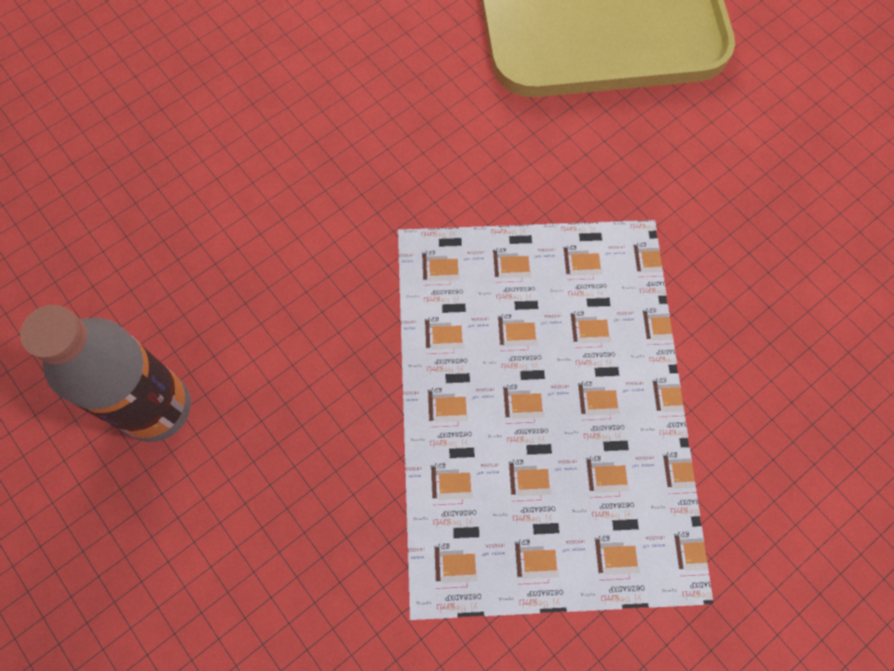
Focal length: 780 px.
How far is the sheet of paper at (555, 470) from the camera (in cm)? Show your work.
Real size ≈ 29.6 cm
Opposite edges: (547, 225), (561, 611)
Size in pixels = √((561 − 547)² + (611 − 225)²) = 386 px
Depth = focal length × real size / size in pixels = 780 × 29.6 / 386 = 59.8 cm
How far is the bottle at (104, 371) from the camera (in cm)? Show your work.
Real size ≈ 5.3 cm
Opposite edges: (83, 409), (127, 332)
Size in pixels = √((127 − 83)² + (409 − 332)²) = 89 px
Depth = focal length × real size / size in pixels = 780 × 5.3 / 89 = 46.4 cm
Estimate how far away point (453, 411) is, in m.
0.581
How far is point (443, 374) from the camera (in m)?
0.590
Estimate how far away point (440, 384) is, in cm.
58.8
